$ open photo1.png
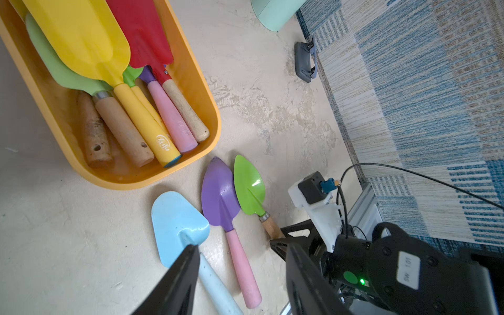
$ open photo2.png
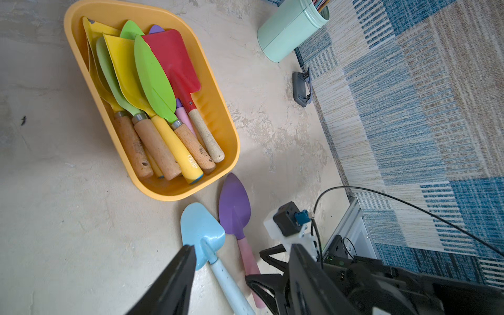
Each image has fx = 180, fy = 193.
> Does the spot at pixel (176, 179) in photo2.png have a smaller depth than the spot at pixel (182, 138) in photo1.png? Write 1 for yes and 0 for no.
0
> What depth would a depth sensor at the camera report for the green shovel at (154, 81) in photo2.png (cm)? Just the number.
25.3
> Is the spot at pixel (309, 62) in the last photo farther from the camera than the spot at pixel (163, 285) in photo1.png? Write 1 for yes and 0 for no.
1
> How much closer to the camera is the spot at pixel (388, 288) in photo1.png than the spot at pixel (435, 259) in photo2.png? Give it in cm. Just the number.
38.8
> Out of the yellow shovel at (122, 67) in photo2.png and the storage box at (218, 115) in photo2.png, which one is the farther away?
storage box
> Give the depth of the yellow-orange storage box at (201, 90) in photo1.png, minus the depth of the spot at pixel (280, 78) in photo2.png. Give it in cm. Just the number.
-28.2
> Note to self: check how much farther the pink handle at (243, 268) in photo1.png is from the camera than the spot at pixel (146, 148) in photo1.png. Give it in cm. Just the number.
6.7
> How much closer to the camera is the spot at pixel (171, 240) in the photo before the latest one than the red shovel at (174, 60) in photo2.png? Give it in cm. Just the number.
5.1
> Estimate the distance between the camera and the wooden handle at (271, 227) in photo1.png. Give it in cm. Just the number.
31.3
